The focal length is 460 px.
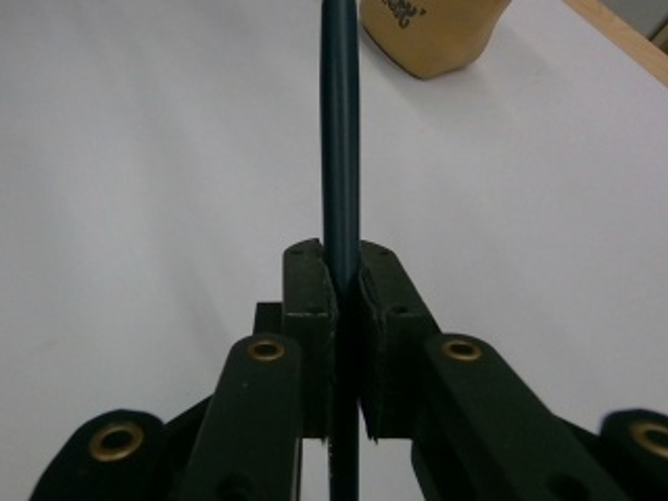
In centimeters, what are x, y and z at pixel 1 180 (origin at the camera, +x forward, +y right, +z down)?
(18.0, -14.1, -3.0)

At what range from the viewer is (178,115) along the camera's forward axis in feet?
0.73

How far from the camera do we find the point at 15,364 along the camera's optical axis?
0.479 ft

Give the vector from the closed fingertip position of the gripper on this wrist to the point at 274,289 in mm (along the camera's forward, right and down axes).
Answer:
(74, -24, 10)

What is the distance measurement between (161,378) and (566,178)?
0.24 m

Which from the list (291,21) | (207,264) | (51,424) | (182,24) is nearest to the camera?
(51,424)

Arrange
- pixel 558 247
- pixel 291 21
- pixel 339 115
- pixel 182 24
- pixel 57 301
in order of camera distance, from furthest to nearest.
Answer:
pixel 291 21
pixel 182 24
pixel 558 247
pixel 57 301
pixel 339 115

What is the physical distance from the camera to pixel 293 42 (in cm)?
27.8

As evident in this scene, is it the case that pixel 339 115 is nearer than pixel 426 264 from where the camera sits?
Yes

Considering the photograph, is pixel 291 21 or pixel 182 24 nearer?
pixel 182 24

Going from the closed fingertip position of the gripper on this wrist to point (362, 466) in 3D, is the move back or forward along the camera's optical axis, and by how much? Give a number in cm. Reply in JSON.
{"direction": "forward", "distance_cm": 4.6}

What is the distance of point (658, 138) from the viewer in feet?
1.03

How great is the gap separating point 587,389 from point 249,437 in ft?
0.63

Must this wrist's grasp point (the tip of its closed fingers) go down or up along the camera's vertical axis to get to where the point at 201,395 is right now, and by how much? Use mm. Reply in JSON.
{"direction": "down", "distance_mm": 45}

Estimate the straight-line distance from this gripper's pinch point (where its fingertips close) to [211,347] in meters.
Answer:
0.08

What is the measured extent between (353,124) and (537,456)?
0.06 m

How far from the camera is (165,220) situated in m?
0.19

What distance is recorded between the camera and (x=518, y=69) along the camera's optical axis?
0.32m

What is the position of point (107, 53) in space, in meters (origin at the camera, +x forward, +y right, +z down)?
(0.235, -0.123, -0.107)

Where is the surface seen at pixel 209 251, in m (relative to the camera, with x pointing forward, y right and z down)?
(0.188, -0.053, 0.000)

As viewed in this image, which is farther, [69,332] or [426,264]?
[426,264]

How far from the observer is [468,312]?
8.06 inches

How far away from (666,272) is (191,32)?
0.959 feet

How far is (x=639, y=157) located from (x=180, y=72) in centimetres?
28.3

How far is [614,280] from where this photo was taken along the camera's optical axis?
0.24m

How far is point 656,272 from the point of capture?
24.7 centimetres

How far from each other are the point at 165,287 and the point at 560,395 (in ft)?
0.55
